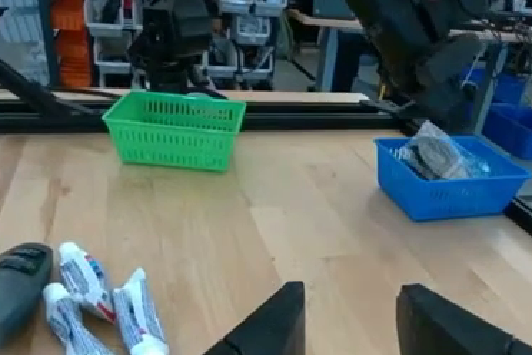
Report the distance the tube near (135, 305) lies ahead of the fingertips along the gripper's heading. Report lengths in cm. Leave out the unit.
18.3

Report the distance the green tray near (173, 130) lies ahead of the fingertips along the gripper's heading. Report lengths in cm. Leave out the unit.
41.5

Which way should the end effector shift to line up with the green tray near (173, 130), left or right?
left

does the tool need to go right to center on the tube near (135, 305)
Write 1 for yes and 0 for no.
0

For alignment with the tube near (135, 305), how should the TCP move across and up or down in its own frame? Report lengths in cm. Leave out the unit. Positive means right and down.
-12.7, 11.1

